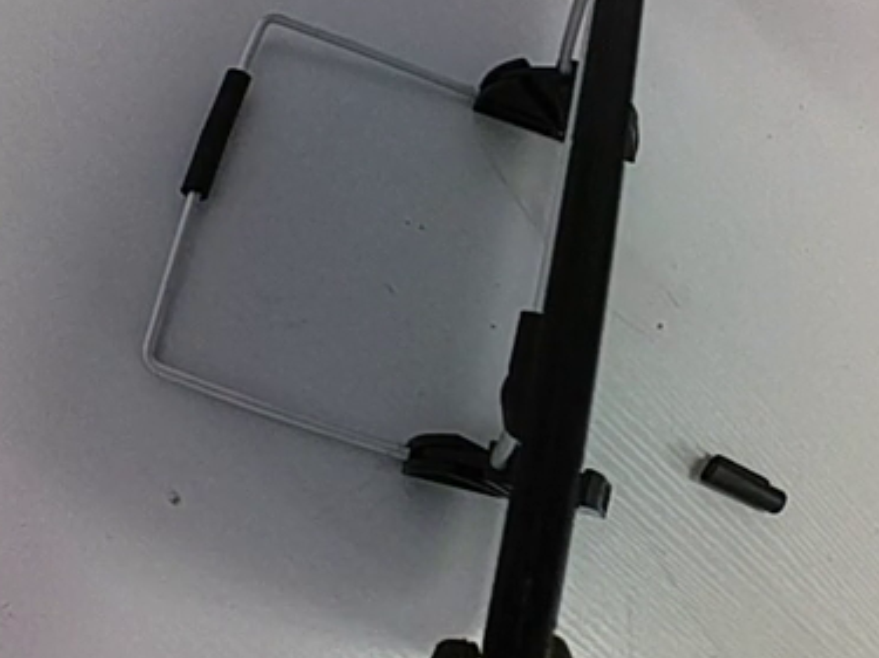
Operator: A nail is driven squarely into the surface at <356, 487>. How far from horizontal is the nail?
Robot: 90°
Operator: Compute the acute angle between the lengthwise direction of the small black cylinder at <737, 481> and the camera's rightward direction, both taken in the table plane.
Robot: 25°
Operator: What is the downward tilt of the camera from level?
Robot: 66°
